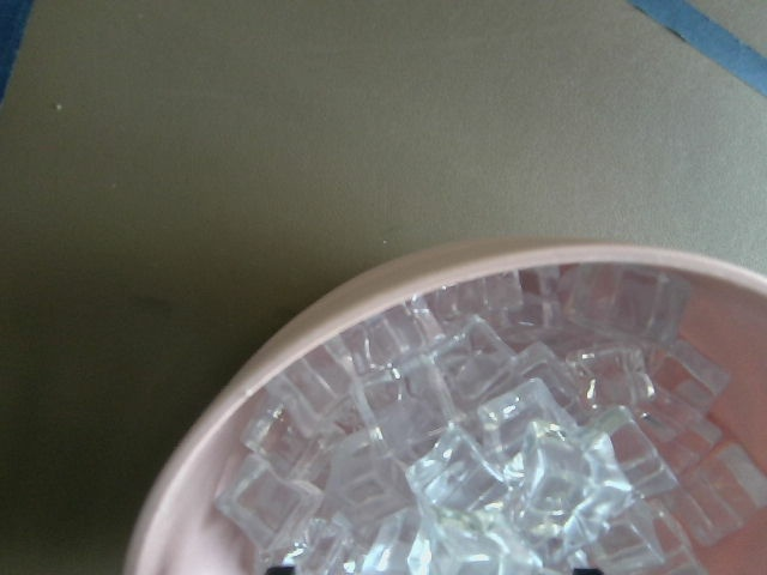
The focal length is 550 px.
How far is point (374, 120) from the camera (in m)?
0.188
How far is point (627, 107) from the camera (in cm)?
19.5
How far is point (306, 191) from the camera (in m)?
0.193
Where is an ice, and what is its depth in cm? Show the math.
Pixel: (272, 508)
Opposite edges: (235, 479), (303, 529)
Span in pixels = √((303 − 235)² + (529 − 479)²) = 84 px
Physical span ≈ 2.7 cm
Depth = focal length × physical span / span in pixels = 550 × 2.7 / 84 = 17.7 cm
